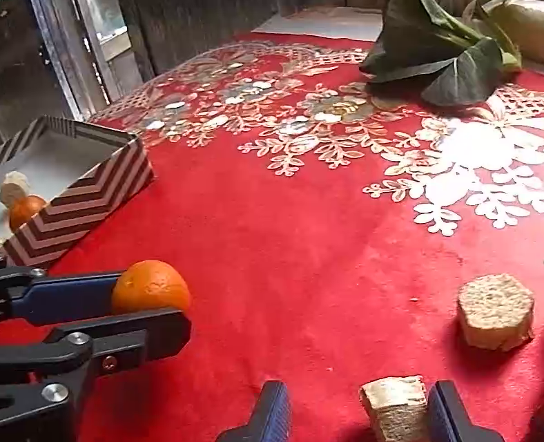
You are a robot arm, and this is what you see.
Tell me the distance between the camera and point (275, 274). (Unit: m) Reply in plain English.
The range from the camera to point (275, 274) is 0.203 meters.

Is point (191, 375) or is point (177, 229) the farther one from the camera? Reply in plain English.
Of the pair point (191, 375) and point (177, 229), the one farther out is point (177, 229).

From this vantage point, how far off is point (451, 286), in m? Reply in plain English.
The camera depth at point (451, 286) is 0.172 meters.

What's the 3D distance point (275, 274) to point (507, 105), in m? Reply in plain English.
Point (275, 274) and point (507, 105) sit about 0.225 meters from each other.

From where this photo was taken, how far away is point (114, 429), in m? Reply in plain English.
The distance between the lens and point (114, 429) is 0.157 meters.

